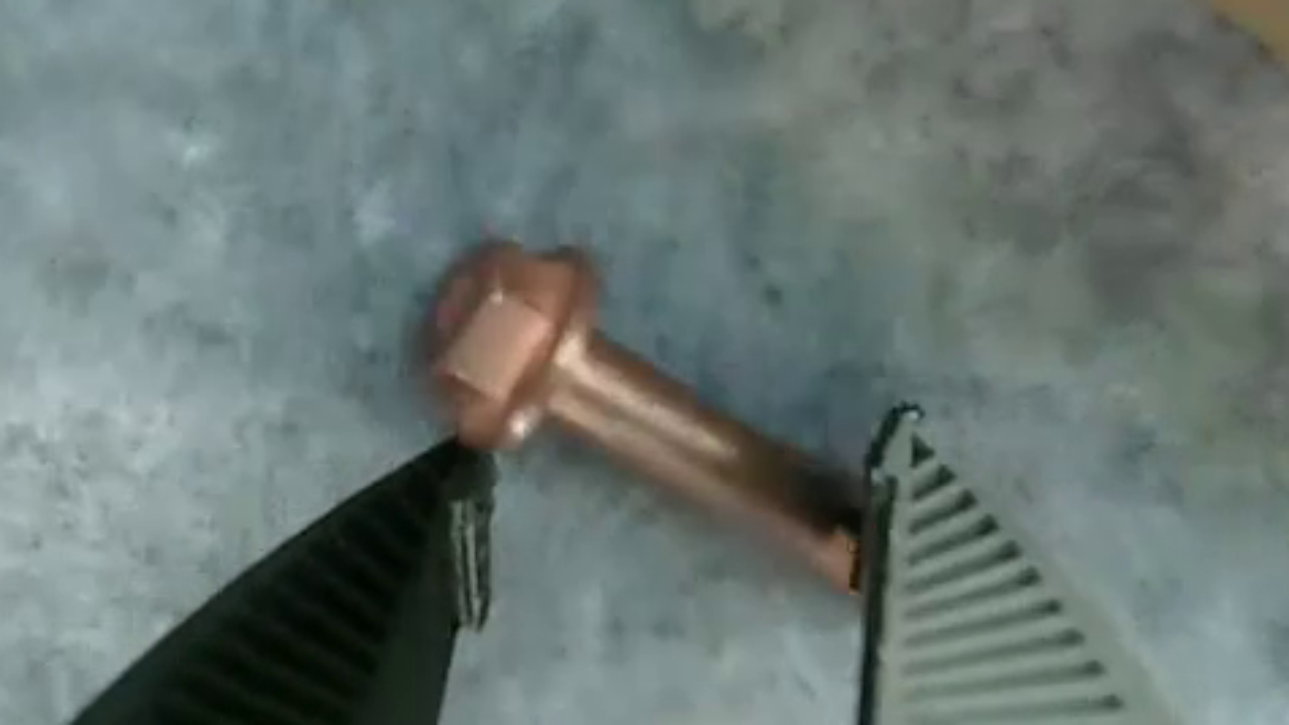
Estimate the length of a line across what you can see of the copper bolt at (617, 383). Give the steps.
Physical size ≈ 4.4 cm
Endpoints: (433, 313), (801, 454)
Size in the image = √((801 − 433)² + (454 − 313)²) = 394 px
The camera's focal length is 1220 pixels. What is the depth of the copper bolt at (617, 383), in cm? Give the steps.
Distance from the camera = focal length × physical size / size in the image = 1220 × 4.4 / 394 = 13.6 cm
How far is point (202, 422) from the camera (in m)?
0.132
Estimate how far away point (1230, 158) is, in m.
0.132
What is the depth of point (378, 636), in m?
0.104
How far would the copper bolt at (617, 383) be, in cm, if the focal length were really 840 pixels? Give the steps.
Distance from the camera = focal length × physical size / size in the image = 840 × 4.4 / 394 = 9.4 cm
